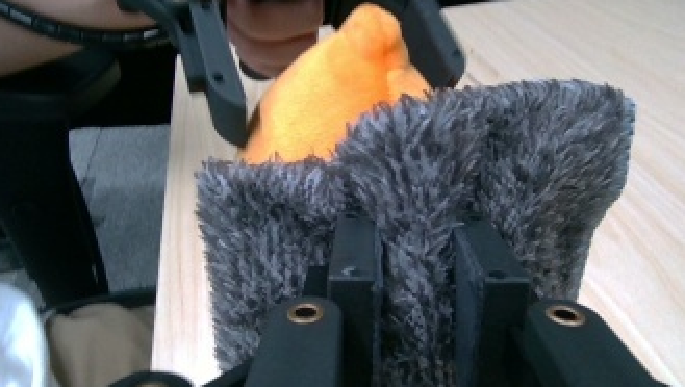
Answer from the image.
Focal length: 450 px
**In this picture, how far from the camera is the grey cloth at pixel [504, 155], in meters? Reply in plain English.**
In camera coordinates, the grey cloth at pixel [504, 155] has a depth of 0.093 m.

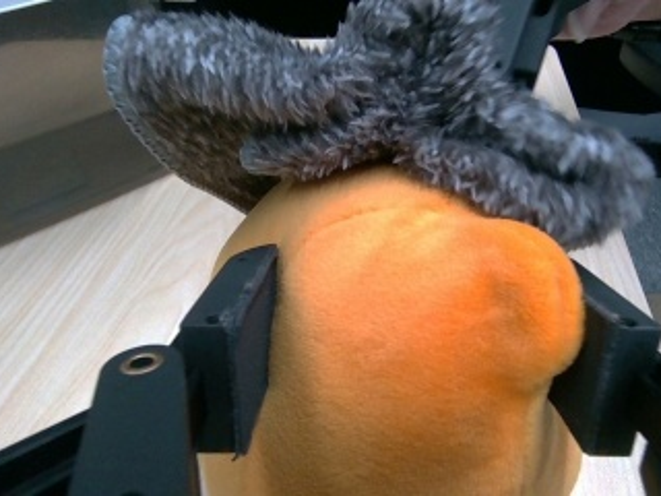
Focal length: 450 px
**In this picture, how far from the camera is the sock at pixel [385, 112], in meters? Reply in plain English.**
In camera coordinates, the sock at pixel [385, 112] has a depth of 0.099 m.

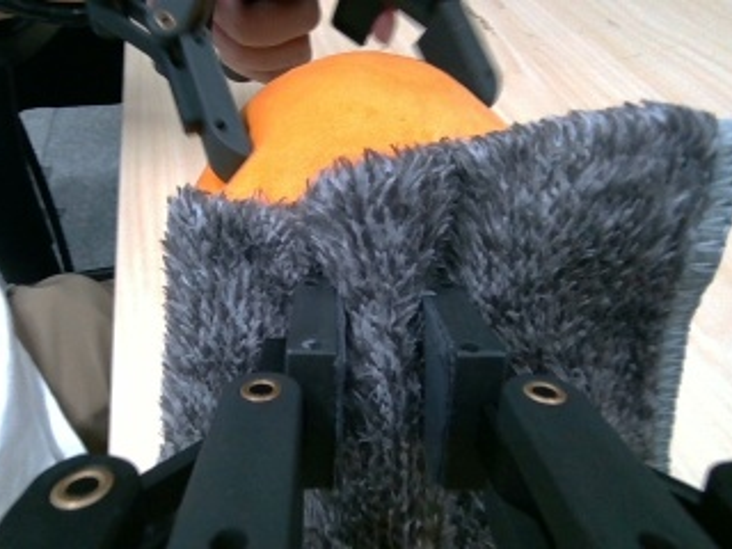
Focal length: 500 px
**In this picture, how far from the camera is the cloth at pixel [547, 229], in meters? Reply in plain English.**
In camera coordinates, the cloth at pixel [547, 229] has a depth of 0.089 m.

